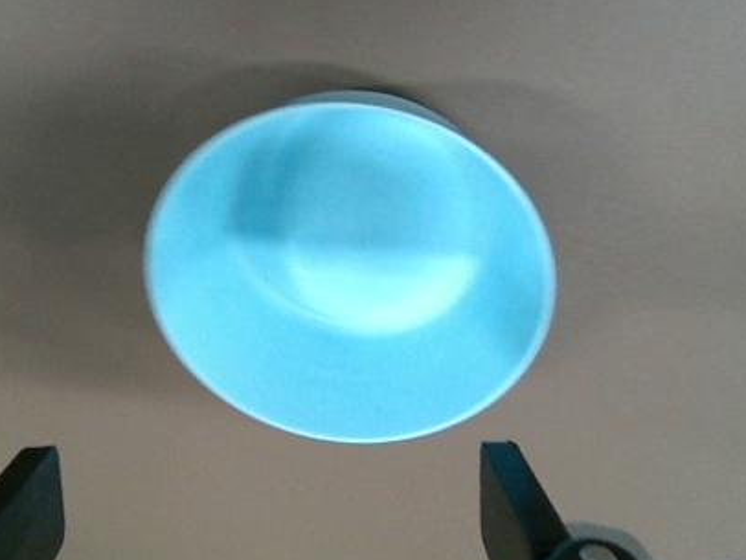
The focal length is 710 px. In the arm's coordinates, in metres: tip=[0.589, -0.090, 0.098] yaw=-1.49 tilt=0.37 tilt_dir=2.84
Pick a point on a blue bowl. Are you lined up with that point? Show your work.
Blue bowl: at (353, 265)
Going straight down, the gripper lands at: (324, 244)
Error right in the image ≈ 0.010 m
Error up in the image ≈ -0.007 m
Image right, in the arm's axes = (cos(yaw), sin(yaw)) = (cos(-1.49), sin(-1.49)) = (0.081, -0.997)
Image up, in the arm's axes = (-sin(yaw), cos(yaw)) = (0.997, 0.081)
Move = error right * image right + error up * image up = 0.010 * (0.081, -0.997) + (-0.007) * (0.997, 0.081) = (-0.006, -0.011) m
New position = tip + move = (0.589, -0.090) + (-0.006, -0.011) = (0.583, -0.101) m
Distance to move = sqrt((-0.006)^2 + (-0.011)^2) = 0.013 m
Lined up (within 0.02 m)? 0.013 < 0.02, so yes
